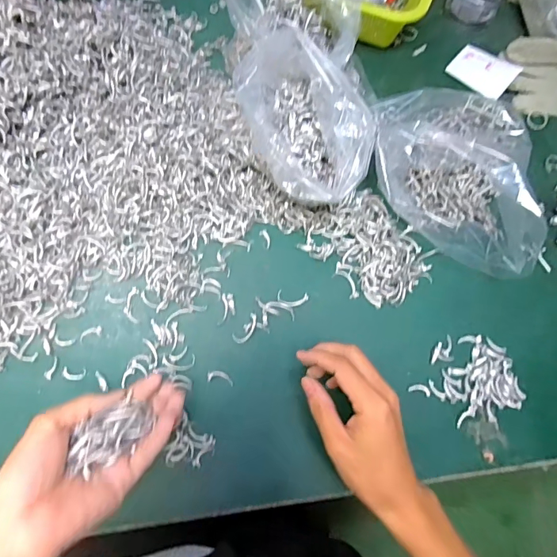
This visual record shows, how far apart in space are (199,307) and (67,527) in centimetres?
21.2

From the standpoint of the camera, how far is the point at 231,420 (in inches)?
16.52

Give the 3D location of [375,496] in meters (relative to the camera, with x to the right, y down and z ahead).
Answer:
(0.067, 0.152, 0.339)

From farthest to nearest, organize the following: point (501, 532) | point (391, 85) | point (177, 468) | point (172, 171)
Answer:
point (501, 532) > point (391, 85) > point (172, 171) > point (177, 468)

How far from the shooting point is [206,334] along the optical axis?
0.438 metres

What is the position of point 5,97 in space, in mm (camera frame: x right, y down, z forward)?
(-298, -197, 458)

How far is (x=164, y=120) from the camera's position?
495 mm

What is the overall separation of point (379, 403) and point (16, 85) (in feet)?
1.588

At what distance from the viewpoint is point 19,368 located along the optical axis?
1.363 ft

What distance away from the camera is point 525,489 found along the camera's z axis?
1.092m

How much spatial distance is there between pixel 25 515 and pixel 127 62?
450 millimetres

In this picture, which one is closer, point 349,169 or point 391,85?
point 349,169

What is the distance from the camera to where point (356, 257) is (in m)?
0.471

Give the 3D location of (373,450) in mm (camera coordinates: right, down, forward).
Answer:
(66, 120, 337)

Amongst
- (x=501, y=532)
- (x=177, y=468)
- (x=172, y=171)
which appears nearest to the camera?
(x=177, y=468)

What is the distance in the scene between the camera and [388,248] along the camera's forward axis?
18.41 inches

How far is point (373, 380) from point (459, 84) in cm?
41.0

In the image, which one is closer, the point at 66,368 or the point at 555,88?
the point at 66,368

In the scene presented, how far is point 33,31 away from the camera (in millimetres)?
479

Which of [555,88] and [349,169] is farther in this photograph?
[555,88]

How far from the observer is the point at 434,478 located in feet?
1.341

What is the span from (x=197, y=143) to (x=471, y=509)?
1.133 m

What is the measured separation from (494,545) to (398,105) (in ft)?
3.483
